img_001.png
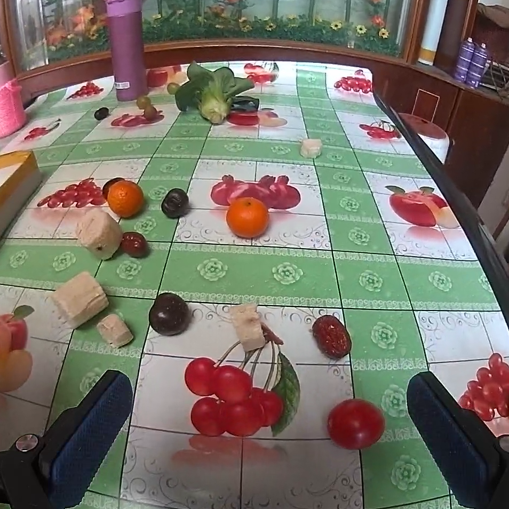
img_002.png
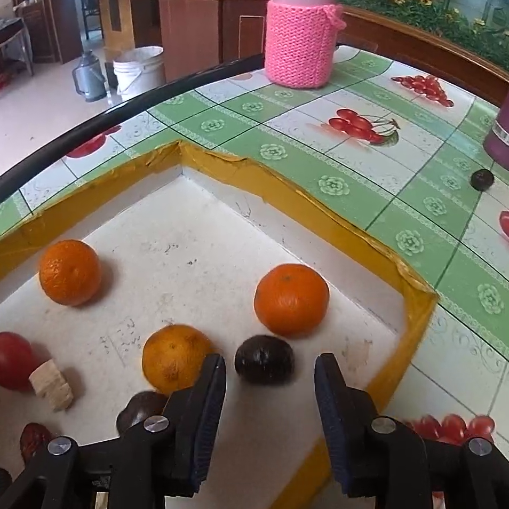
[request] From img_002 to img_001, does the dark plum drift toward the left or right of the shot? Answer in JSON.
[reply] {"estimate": "left"}
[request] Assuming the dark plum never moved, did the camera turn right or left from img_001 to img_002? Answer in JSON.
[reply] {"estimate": "left"}
